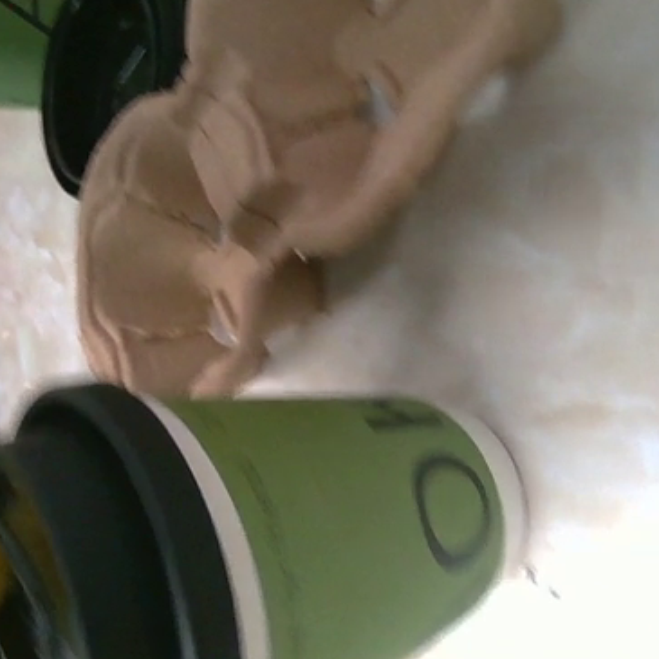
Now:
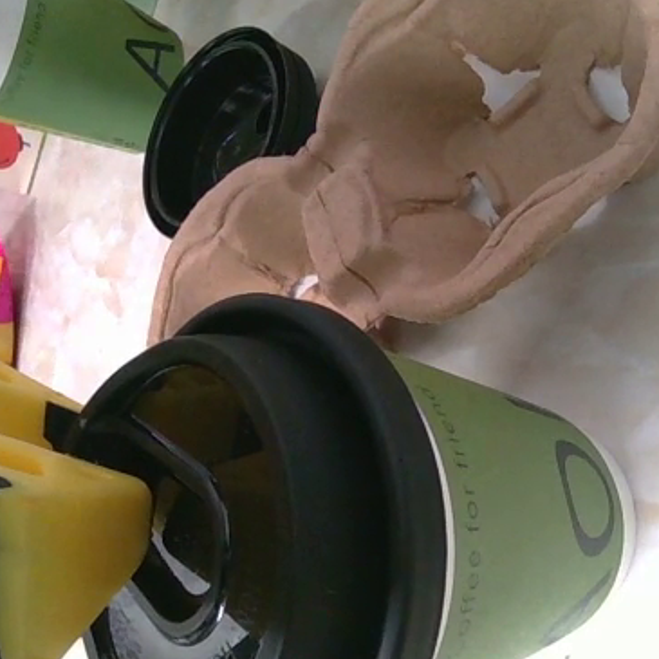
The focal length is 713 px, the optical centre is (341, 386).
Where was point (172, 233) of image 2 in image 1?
[78, 194]
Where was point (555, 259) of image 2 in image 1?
[463, 158]
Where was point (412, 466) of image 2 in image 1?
moved
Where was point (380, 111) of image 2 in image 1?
[252, 24]
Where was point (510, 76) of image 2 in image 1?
out of view
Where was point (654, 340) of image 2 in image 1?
[573, 232]
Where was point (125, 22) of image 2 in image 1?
out of view
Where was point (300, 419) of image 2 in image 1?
moved
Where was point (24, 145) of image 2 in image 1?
out of view
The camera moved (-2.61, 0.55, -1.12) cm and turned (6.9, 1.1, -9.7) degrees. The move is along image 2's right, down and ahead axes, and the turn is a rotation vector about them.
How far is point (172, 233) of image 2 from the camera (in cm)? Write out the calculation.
Match in image 1: (78, 194)
Lens distortion: small
Without the rotation = (78, 194) rotated by (-6.9, -1.1, 9.7) degrees = (98, 241)
Parallax in x = 98 − 172 = -74 px
Pixels from centre = 98 − 341 = -243 px
Depth = (focal length × move right − pixels from centre × move ahead) / parallax = (713 × (-2.61) − (-243) × (-1.12)) / (-74) = (-1860.93 − 272.16) / (-74) = -2133.09 / (-74) = 28.8 cm
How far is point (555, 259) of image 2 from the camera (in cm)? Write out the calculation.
Match in image 1: (463, 158)
Lens distortion: small
Without the rotation = (463, 158) rotated by (-6.9, -1.1, 9.7) degrees = (474, 271)
Parallax in x = 474 − 555 = -81 px
Pixels from centre = 474 − 341 = 133 px
Depth = (focal length × move right − pixels from centre × move ahead) / parallax = (713 × (-2.61) − 133 × (-1.12)) / (-81) = (-1860.93 − (-148.96)) / (-81) = -1711.97 / (-81) = 21.1 cm
